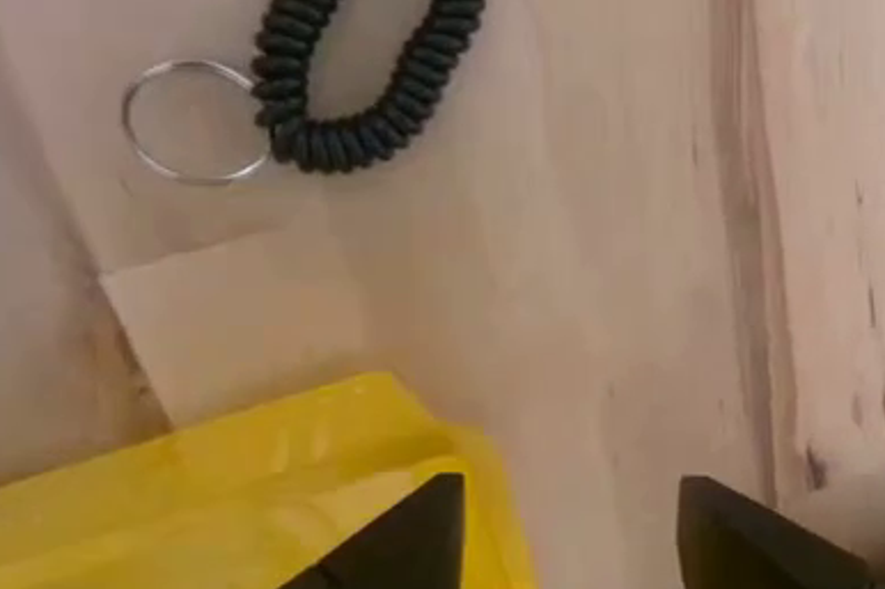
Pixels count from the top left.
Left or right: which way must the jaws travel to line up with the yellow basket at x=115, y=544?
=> Left, that's it.
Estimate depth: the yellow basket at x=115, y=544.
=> Approximately 4.6 inches.
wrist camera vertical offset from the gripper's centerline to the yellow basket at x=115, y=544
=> You need 0.4 inches down.
